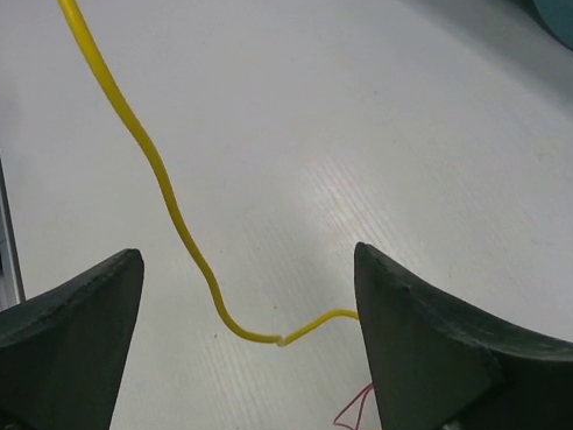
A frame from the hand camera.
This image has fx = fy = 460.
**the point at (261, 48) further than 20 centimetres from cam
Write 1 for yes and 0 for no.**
1

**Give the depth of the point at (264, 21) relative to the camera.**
39.7 centimetres

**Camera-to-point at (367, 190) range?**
31.9 centimetres

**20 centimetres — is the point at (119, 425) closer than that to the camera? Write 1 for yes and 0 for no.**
0

